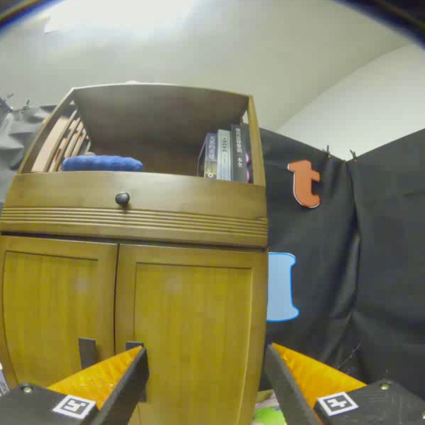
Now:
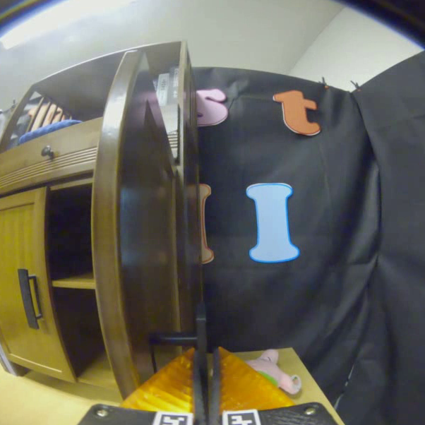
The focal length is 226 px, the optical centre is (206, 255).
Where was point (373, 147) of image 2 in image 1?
[358, 219]
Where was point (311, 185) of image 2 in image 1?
[310, 255]
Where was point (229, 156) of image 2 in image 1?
hidden
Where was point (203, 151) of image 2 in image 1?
hidden
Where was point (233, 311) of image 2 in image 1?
hidden
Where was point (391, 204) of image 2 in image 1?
[369, 271]
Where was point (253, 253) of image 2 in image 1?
hidden
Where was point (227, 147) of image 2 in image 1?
hidden
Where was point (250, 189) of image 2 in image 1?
hidden
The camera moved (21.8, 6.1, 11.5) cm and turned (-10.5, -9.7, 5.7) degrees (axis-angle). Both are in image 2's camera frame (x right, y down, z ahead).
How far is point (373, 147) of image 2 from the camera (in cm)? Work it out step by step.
In image 1: (358, 219)
Lens distortion: too large to triangulate
Depth by eye ≈ 61.5 cm
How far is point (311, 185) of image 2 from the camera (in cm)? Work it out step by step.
In image 1: (310, 255)
Lens distortion: too large to triangulate
Depth by eye ≈ 71.0 cm
